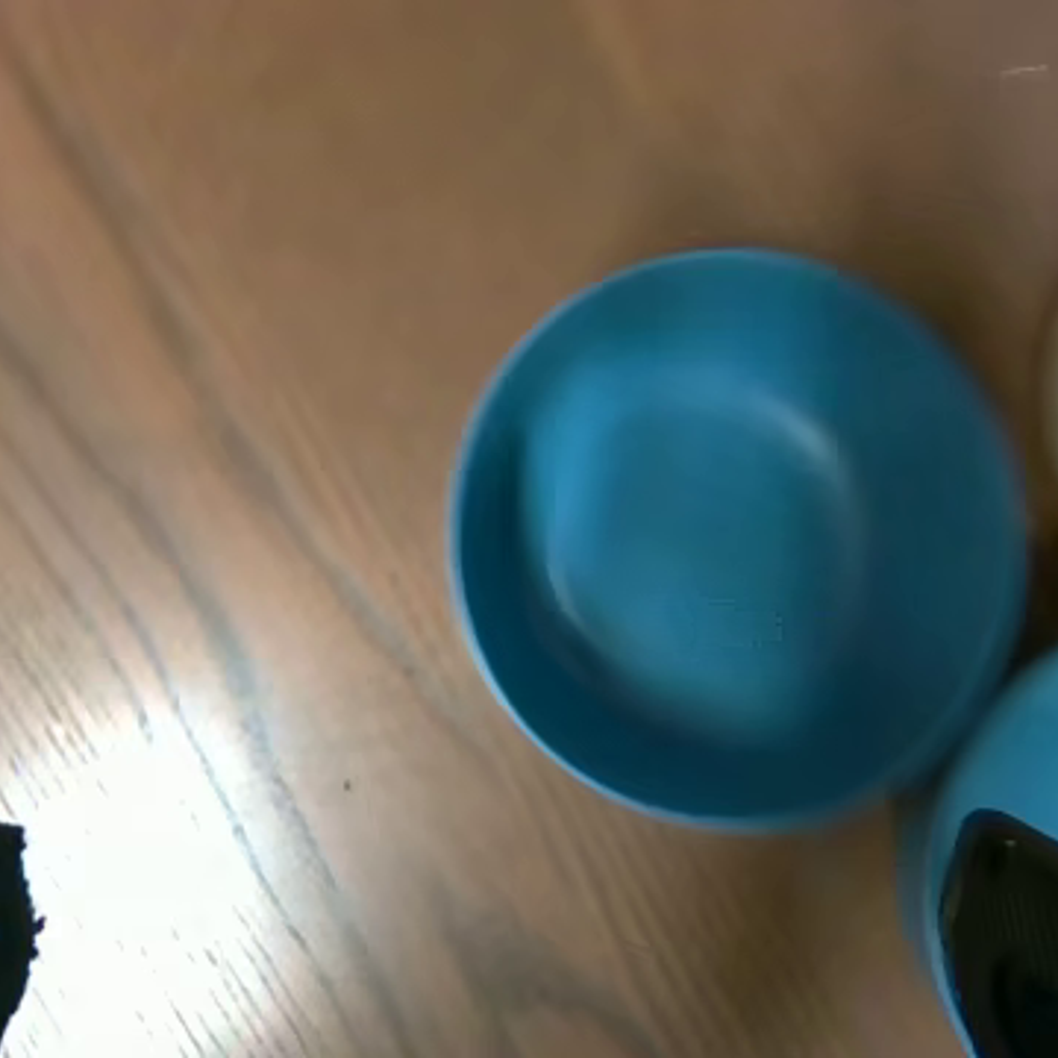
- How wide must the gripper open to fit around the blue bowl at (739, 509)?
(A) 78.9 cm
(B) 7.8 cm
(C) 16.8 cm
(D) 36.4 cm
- C
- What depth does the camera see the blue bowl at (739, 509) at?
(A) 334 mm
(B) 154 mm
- A
